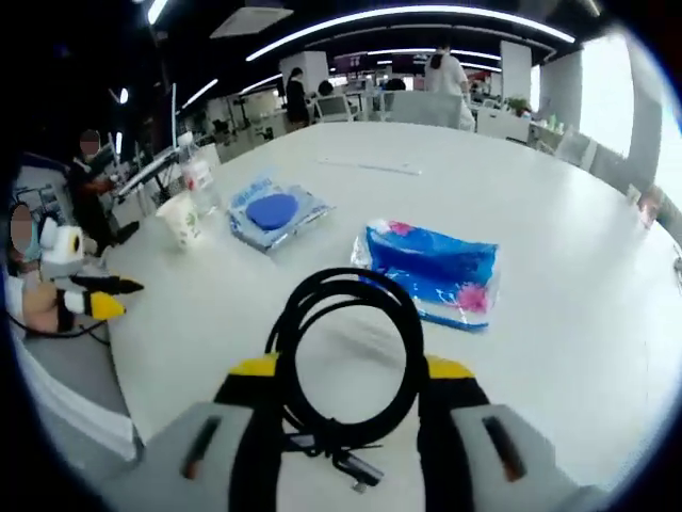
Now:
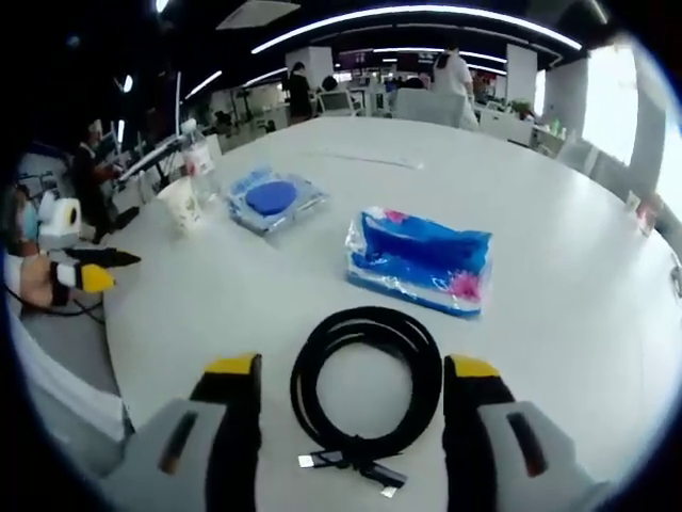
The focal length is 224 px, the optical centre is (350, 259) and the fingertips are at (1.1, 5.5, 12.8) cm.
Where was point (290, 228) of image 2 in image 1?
[293, 243]
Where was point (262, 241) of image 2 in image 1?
[265, 258]
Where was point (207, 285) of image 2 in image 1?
[211, 305]
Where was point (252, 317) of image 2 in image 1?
[258, 337]
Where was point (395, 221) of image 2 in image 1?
[400, 233]
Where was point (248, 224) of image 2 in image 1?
[250, 240]
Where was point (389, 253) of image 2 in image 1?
[395, 268]
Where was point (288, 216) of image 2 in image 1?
[290, 231]
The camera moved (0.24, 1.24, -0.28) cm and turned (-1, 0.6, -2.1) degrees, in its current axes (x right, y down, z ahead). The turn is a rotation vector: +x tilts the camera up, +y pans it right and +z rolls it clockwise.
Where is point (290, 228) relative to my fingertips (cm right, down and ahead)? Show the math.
Match in image 1: (293, 243)
Lens distortion: small
With the camera's turn undone = (293, 243) rotated by (1, -0.6, 2.1) degrees = (291, 237)
Parallax in y = 237 − 228 = 9 px, too small to triangulate
Estimated depth ≈ 28.0 cm
Right of the camera ≈ -7.7 cm
Down from the camera ≈ -4.0 cm
Offset = (right, down, depth) − fingertips = (-7.7, -4.0, 28.0) − (1.1, 5.5, 12.8) = (-8.8, -9.5, 15.2) cm
Between the fingers? no
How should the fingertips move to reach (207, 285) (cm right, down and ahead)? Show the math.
Match in image 1: (211, 305)
Lens distortion: too large to triangulate
Estimated depth ≈ 21.9 cm
Right of the camera ≈ -16.5 cm
Down from the camera ≈ 3.0 cm
Offset = (right, down, depth) − fingertips = (-16.5, 3.0, 21.9) − (1.1, 5.5, 12.8) = (-17.6, -2.5, 9.1) cm
Between the fingers? no
